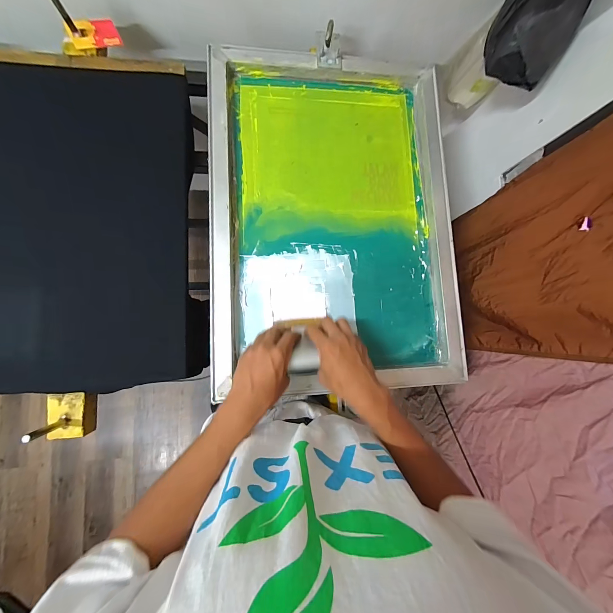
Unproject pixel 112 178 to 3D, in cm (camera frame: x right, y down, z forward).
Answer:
(-36.1, -23.8, 51.8)

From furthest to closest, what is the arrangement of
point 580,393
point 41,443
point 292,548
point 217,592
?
point 41,443
point 580,393
point 292,548
point 217,592

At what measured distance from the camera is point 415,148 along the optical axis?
59.1 cm

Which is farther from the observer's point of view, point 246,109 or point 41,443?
point 41,443

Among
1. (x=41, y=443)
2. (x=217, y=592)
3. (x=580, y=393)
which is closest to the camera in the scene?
(x=217, y=592)

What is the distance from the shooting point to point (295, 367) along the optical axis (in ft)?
1.34

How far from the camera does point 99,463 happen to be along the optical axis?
1.22 metres

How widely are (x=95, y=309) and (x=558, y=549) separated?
858 millimetres

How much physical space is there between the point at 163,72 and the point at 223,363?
1.908 ft

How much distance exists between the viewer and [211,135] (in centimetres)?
52.0

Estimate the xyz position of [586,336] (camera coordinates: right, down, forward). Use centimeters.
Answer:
(45.6, 5.0, 45.4)

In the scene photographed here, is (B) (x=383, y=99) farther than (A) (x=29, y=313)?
Yes

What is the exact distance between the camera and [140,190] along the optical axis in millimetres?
557

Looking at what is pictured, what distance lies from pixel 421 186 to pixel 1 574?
81.27 inches

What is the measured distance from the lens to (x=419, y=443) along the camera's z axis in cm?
36.0

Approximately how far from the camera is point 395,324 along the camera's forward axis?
0.54m

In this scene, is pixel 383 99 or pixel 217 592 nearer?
pixel 217 592

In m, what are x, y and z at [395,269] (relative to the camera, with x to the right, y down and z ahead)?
(0.179, -0.074, 0.558)

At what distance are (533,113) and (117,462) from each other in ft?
6.08

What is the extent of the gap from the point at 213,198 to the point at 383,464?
48.6 cm

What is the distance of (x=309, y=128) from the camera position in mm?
561

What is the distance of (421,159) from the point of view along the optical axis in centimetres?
58.2

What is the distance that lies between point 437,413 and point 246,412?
0.59 meters
